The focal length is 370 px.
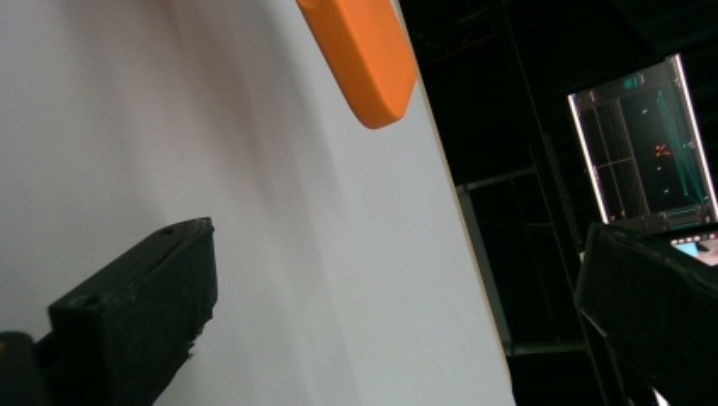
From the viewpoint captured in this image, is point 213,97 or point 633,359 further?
point 213,97

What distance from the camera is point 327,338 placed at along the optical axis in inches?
7.26

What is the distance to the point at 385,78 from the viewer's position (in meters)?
0.11

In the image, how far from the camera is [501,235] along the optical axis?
1560 millimetres

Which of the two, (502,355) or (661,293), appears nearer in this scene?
(661,293)

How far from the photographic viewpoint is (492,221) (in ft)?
5.12

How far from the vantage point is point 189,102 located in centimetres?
15.2

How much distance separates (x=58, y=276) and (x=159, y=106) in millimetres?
69

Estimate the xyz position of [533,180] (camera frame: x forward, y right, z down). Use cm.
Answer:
(145.2, 68.7, -8.7)

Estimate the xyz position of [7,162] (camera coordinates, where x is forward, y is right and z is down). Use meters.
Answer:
(0.097, -0.093, -0.011)

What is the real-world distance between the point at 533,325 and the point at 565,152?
0.74 m

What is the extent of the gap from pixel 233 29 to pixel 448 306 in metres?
0.27

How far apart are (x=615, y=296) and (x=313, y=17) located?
0.10m

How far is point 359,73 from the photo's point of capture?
0.11 m

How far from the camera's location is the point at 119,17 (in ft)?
0.44

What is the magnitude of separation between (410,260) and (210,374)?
0.606 feet

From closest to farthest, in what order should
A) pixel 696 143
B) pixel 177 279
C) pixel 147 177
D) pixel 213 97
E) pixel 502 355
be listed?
pixel 177 279 → pixel 147 177 → pixel 213 97 → pixel 502 355 → pixel 696 143

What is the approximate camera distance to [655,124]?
3.916ft

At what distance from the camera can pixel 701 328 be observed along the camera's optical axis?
0.06 m

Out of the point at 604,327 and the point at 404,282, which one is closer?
the point at 604,327

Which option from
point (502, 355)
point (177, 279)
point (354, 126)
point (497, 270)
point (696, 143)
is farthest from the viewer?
point (497, 270)

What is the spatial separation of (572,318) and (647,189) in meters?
0.58

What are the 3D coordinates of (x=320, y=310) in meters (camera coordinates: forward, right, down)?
(0.186, -0.019, 0.054)
